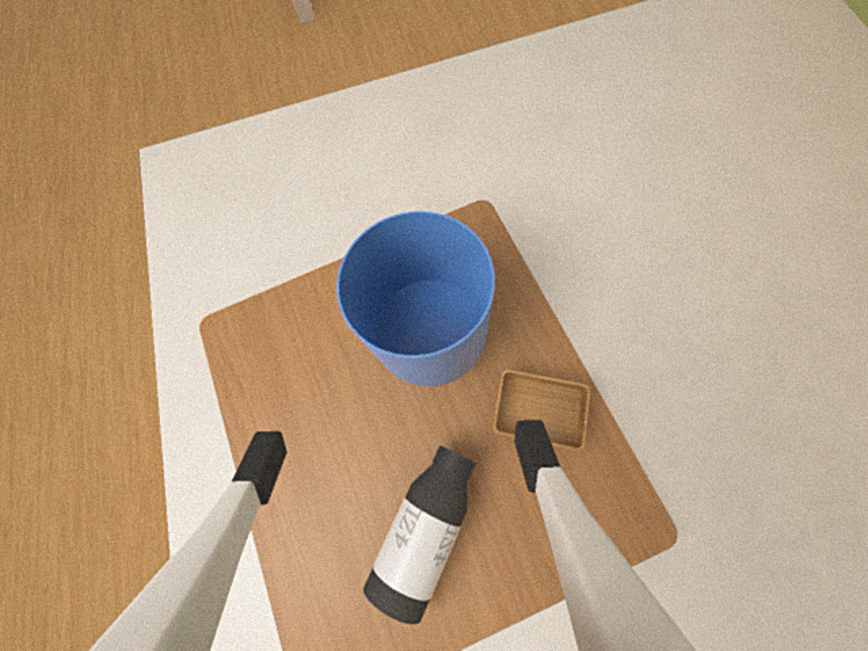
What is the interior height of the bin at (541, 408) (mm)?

About 18 mm.

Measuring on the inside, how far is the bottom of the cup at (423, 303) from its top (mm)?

About 108 mm.

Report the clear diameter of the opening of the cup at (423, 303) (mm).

About 95 mm.

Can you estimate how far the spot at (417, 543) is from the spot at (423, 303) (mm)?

About 188 mm.

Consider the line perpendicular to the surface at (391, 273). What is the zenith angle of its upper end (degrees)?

About 90°.

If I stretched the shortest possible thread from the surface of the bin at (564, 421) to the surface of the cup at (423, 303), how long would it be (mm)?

About 23 mm.

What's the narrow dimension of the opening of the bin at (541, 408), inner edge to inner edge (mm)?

About 46 mm.

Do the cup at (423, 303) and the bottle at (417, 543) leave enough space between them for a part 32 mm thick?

Yes.

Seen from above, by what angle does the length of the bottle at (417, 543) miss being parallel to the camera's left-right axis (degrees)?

About 64°.

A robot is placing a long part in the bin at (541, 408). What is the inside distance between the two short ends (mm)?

About 64 mm.

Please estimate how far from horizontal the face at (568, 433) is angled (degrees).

About 1°.

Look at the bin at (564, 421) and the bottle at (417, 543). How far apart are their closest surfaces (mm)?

About 27 mm.

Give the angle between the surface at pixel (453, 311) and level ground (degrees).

About 0°.

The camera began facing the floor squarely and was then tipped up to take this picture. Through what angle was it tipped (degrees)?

About 18°.

